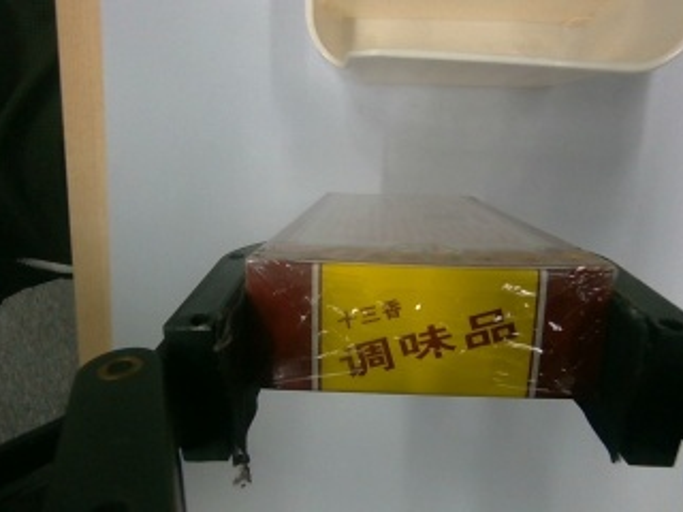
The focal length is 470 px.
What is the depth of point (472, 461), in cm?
29.1
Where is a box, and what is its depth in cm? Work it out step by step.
Location: (419, 297)
Opposite edges: (245, 288), (608, 302)
Span in the image = √((608 − 245)² + (302 − 288)²) = 363 px
True span ≈ 5.6 cm
Distance = focal length × true span ÷ span in the image = 470 × 5.6 ÷ 363 = 7.3 cm
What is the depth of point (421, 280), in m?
0.07
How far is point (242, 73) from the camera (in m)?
0.25
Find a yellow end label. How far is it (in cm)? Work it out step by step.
Location: (425, 327)
Opposite edges: (317, 326), (534, 334)
Span in the image = √((534 − 317)² + (334 − 326)²) = 217 px
True span ≈ 3.3 cm
Distance = focal length × true span ÷ span in the image = 470 × 3.3 ÷ 217 = 7.1 cm
